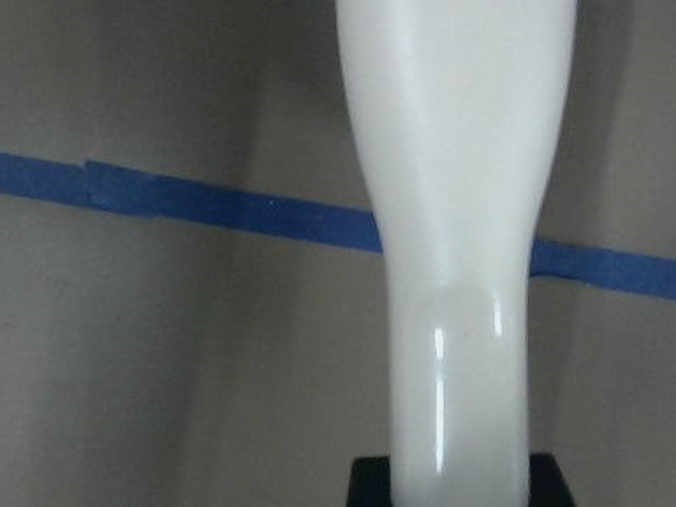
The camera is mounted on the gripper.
**What's the depth of the point at (122, 117) in this frame? Give it in inches. Digits only.**
7.5

**How far does the camera sit from the point at (18, 352)? Give it in inches. Digits only.**
8.3

**How far away does the point at (558, 360) sit from the point where this was shot? Give it in inches. Digits only.**
7.8

**Tell me the distance between the camera and the point at (433, 25). Give it in inches. Digits only.**
4.7

